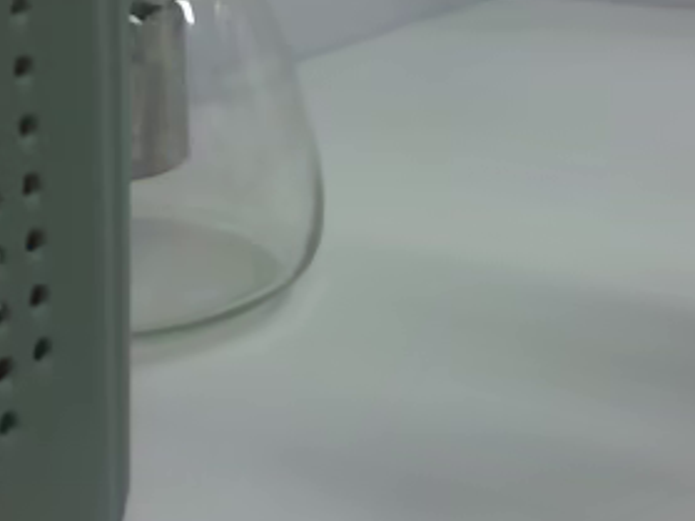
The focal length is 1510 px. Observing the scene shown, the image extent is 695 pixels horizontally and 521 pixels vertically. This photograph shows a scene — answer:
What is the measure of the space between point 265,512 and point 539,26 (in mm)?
557

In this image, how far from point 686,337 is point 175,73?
16.0 cm

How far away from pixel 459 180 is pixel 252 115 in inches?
6.19

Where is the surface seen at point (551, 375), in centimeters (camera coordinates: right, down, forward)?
(5.4, 3.0, 40.6)

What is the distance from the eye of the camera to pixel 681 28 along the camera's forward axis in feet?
2.736

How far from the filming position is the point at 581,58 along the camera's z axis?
2.526ft

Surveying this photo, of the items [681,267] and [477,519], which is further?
[681,267]

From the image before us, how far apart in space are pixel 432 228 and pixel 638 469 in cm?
18.0

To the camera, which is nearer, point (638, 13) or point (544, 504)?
point (544, 504)

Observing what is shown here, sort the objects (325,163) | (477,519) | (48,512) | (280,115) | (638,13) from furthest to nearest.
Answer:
1. (638,13)
2. (325,163)
3. (280,115)
4. (477,519)
5. (48,512)

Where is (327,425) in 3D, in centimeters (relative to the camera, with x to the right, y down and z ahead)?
(-0.5, 4.1, 37.8)

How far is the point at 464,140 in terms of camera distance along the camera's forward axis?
2.053 feet

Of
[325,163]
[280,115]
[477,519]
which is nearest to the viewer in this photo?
[477,519]

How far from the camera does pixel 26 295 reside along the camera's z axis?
261 millimetres

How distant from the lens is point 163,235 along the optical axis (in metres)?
0.436

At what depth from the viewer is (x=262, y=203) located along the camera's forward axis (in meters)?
0.444

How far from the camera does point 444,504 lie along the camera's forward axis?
340mm

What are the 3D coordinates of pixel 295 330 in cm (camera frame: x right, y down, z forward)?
(-1.5, 2.0, 43.6)

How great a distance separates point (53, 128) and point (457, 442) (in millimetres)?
150

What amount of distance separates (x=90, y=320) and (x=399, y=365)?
5.85 inches

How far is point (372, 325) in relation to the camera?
1.443 feet

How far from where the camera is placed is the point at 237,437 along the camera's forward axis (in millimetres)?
372

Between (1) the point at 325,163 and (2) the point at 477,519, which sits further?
(1) the point at 325,163
